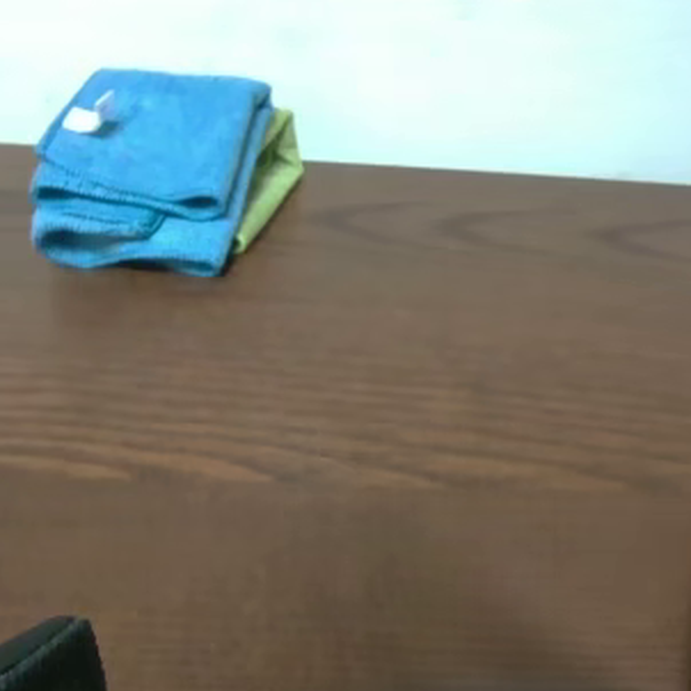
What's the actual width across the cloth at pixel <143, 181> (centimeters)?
About 11.7 centimeters
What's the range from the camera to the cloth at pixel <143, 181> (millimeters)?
About 434 millimeters
